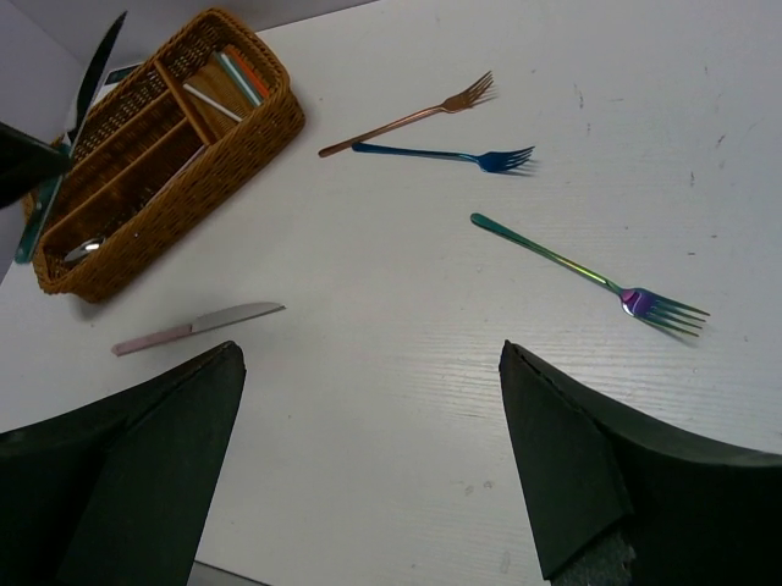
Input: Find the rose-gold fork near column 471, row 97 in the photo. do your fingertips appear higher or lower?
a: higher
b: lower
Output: b
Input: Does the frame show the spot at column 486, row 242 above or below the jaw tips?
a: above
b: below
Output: a
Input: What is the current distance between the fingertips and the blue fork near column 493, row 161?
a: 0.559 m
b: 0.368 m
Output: b
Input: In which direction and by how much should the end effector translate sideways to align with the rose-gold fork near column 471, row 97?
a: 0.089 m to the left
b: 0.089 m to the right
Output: b
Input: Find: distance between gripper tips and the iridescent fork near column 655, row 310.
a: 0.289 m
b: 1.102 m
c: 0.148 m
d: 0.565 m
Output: a
